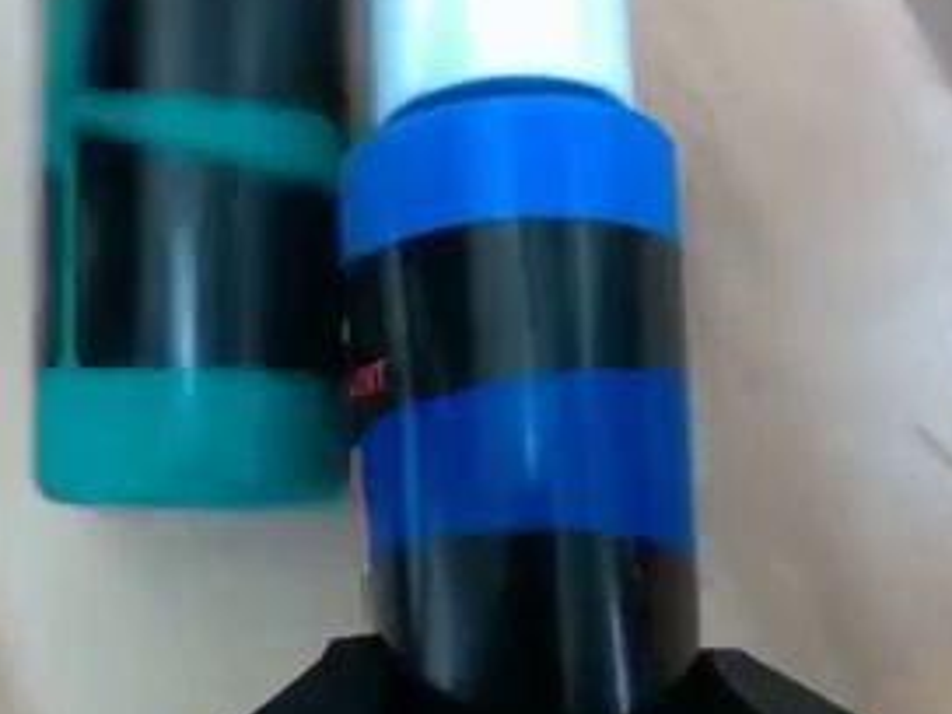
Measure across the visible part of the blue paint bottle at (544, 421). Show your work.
Physical size ≈ 3.0 cm
Opposite edges: (354, 430), (686, 415)
Apparent size = √((686 - 354)² + (430 - 415)²) = 332 px
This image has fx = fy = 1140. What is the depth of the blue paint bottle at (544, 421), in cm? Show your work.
Depth = focal length · physical size / apparent size = 1140 · 3.0 / 332 = 10.3 cm
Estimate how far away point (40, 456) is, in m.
0.114
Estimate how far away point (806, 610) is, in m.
0.124
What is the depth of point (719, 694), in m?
0.096
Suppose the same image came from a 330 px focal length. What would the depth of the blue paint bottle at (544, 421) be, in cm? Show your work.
Depth = focal length · physical size / apparent size = 330 · 3.0 / 332 = 3.0 cm
